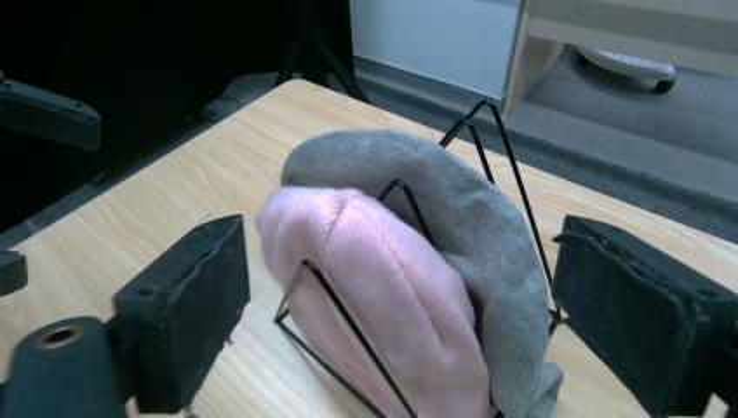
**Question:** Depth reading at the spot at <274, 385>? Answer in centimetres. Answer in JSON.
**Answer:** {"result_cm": 30.2}

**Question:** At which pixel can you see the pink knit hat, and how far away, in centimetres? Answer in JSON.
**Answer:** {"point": [383, 295], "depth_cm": 16.6}

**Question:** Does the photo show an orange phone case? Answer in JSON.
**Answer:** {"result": false}

